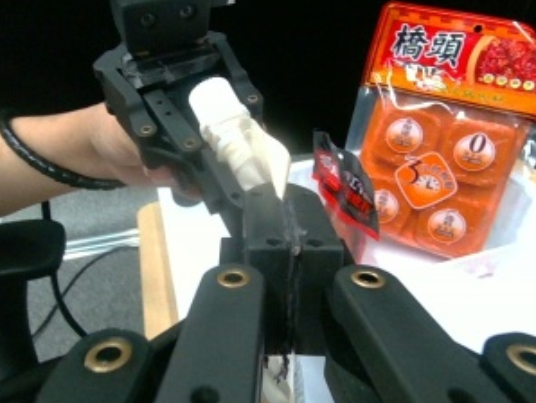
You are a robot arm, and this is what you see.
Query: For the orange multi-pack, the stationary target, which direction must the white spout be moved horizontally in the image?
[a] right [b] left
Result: a
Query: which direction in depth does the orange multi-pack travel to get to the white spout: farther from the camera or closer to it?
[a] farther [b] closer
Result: b
